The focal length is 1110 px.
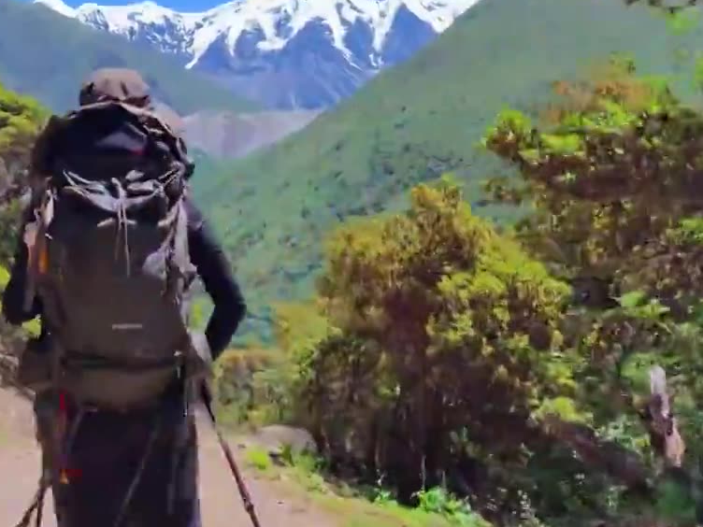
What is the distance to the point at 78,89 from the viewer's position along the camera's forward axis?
3.05 m

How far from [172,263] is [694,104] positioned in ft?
14.9

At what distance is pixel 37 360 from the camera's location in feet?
9.42

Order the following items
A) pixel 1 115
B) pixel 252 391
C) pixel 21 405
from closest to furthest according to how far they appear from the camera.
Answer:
pixel 21 405
pixel 1 115
pixel 252 391

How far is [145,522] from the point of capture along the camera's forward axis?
290cm

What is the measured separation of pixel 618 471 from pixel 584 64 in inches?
187

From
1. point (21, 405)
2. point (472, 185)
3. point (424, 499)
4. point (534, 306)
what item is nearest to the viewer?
point (472, 185)

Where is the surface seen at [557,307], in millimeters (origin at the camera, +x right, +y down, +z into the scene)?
(2801, 604, 15054)

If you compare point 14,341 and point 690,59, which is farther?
point 14,341

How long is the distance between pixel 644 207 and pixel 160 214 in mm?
4404

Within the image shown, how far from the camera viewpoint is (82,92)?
3.00m

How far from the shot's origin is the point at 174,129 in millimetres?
3010

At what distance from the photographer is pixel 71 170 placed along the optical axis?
2.83 metres

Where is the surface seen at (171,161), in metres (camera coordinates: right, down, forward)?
(-0.46, -0.26, 2.90)

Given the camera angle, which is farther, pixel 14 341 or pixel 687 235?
pixel 14 341

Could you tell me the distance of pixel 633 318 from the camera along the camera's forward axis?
7.50 meters

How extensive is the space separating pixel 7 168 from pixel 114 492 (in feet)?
66.5

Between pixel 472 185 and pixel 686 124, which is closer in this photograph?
pixel 686 124

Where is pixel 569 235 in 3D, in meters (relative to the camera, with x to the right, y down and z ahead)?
(1.45, -0.19, 7.38)

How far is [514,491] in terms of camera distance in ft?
44.0

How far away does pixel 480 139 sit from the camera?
755cm

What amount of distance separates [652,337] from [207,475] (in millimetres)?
4065

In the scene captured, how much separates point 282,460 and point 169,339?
10235 mm
